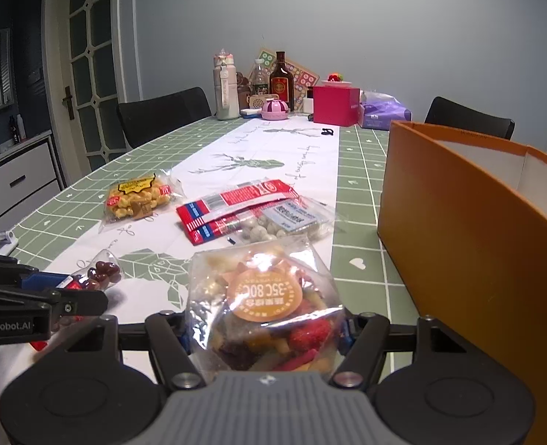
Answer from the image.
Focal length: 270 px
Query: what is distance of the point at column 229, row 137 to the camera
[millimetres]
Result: 674 millimetres.
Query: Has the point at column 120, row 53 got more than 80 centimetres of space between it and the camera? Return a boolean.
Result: true
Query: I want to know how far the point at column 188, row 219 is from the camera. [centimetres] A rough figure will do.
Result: 28 centimetres from the camera.
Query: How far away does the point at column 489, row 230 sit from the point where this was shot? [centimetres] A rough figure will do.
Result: Roughly 10 centimetres.
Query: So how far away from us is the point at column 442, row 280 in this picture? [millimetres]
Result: Looks like 148 millimetres.
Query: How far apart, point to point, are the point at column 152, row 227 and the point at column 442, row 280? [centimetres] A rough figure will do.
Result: approx 29 centimetres
